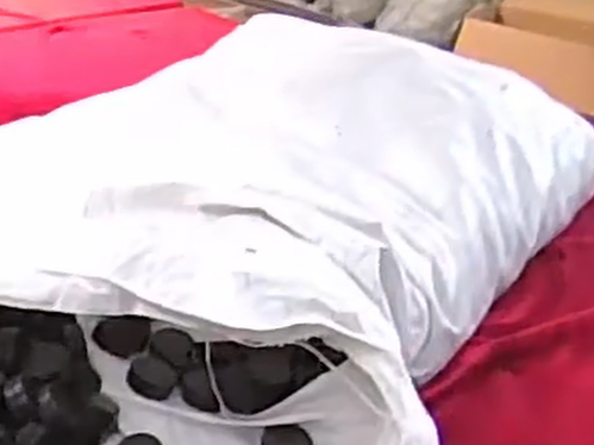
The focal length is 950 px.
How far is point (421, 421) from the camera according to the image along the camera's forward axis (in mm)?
541

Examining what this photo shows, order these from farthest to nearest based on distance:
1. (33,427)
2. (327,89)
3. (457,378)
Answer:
(327,89), (457,378), (33,427)

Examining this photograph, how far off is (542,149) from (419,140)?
0.426ft

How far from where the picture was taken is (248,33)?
41.67 inches

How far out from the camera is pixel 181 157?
85.4 cm

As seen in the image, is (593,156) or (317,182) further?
(593,156)

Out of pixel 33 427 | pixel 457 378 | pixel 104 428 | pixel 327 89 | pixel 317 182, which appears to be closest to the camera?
pixel 33 427

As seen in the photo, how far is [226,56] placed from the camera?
39.87 inches

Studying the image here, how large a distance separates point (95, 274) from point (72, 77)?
715mm

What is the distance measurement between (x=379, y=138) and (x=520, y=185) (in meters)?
0.127

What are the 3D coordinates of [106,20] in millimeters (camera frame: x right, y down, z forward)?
(-293, -313, 1446)

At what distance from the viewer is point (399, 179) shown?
825 mm

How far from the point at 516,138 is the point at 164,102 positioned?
33.7 cm

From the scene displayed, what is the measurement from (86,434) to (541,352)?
357 mm

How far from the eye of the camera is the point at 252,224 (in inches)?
25.51

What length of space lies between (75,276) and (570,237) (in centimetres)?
55.6

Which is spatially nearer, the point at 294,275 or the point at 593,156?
the point at 294,275

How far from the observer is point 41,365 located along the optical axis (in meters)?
0.628

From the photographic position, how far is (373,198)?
2.642 ft

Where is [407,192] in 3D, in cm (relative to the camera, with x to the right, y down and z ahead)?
(9.1, -2.5, 81.5)

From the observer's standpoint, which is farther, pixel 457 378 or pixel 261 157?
pixel 261 157

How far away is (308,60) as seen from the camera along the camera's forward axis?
97.8 centimetres

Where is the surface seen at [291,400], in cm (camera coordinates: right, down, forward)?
(-0.5, 12.0, 65.1)
